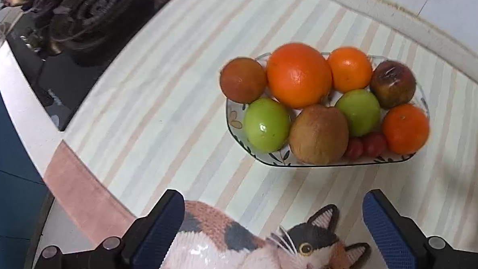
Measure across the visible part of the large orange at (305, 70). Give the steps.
Physical size ≈ 7.3 cm
Edge pixels: (268, 85), (327, 63)
Size in the image = √((327 - 268)² + (85 - 63)²) = 63 px
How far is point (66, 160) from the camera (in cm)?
29.9
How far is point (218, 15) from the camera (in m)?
0.397
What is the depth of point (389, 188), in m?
0.291
